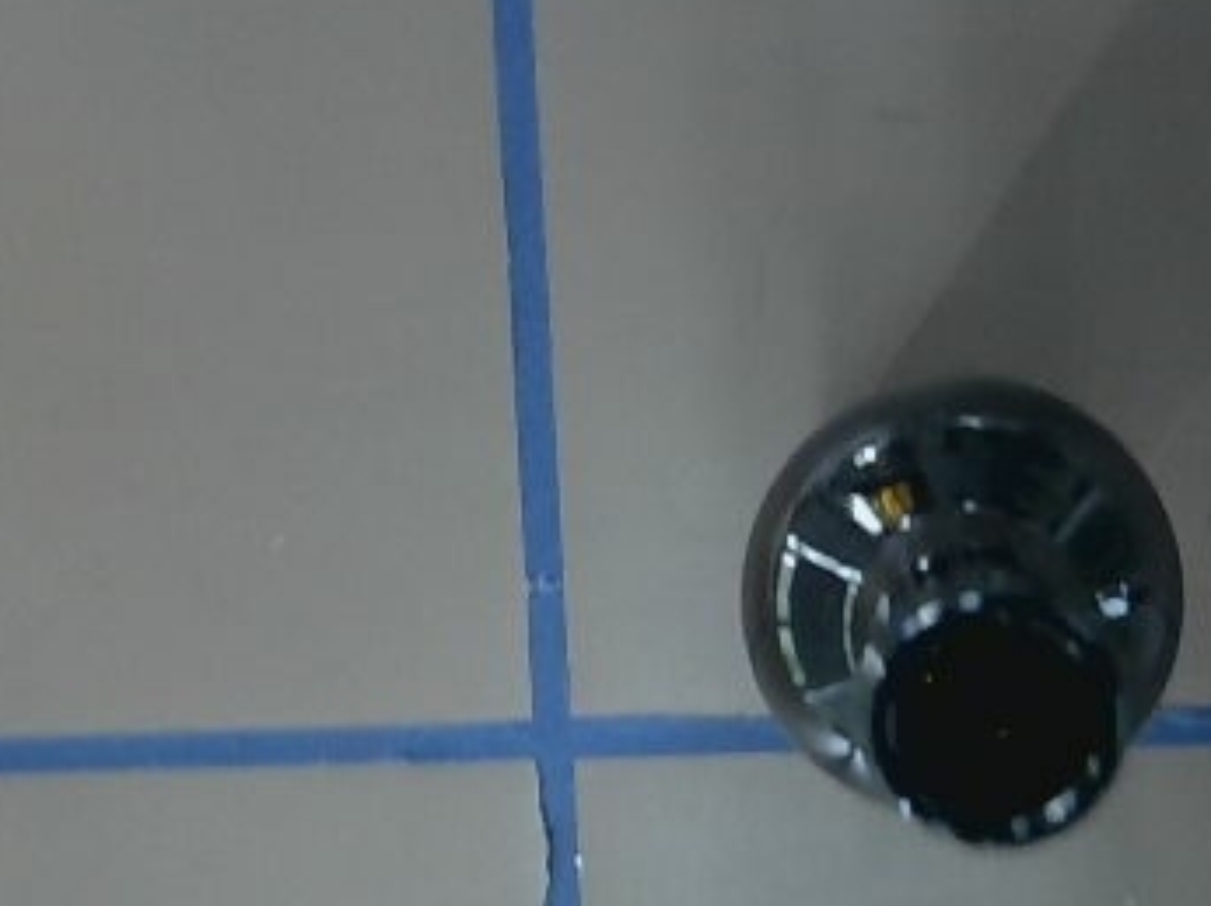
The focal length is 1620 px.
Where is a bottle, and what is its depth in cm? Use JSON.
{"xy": [960, 603], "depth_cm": 21.4}
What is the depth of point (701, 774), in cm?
41.9
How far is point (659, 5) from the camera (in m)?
0.404
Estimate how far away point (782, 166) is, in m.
0.406
